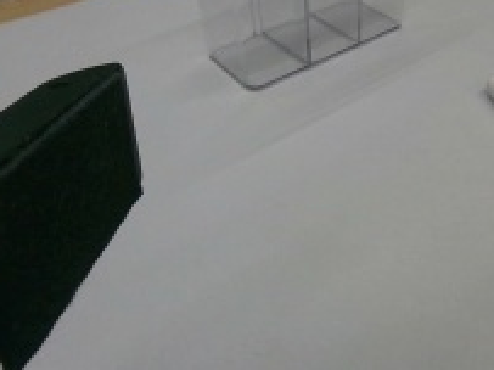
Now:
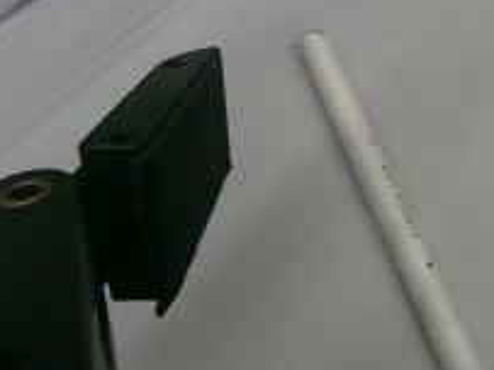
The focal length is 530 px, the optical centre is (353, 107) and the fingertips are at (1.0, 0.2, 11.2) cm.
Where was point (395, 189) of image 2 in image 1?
out of view
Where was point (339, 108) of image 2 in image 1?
out of view
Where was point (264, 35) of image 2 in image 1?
[460, 86]
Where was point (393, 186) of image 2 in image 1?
out of view
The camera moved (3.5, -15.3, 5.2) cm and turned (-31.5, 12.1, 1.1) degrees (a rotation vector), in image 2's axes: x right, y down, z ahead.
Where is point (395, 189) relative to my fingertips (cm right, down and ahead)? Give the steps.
Same point in image 1: out of view, so can't triangulate
Estimated depth ≈ 19.6 cm
Right of the camera = (x − centre x) × depth ÷ focal length = (395 − 353) × 19.6 ÷ 530 = 1.6 cm
Down from the camera = (y − centre y) × depth ÷ focal length = (189 − 107) × 19.6 ÷ 530 = 3.0 cm
Offset = (right, down, depth) − fingertips = (1.6, 3.0, 19.6) − (1.0, 0.2, 11.2) = (0.6, 2.8, 8.4) cm
Would the fingertips close on that exact spot? no
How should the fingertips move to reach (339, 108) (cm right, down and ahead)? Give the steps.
Same point in image 1: out of view, so can't triangulate
Estimated depth ≈ 20.4 cm
Right of the camera = (x − centre x) × depth ÷ focal length = (339 − 353) × 20.4 ÷ 530 = -0.5 cm
Down from the camera = (y − centre y) × depth ÷ focal length = (108 − 107) × 20.4 ÷ 530 = 0.0 cm
Offset = (right, down, depth) − fingertips = (-0.5, 0.0, 20.4) − (1.0, 0.2, 11.2) = (-1.5, -0.2, 9.2) cm
Would the fingertips close on that exact spot? no
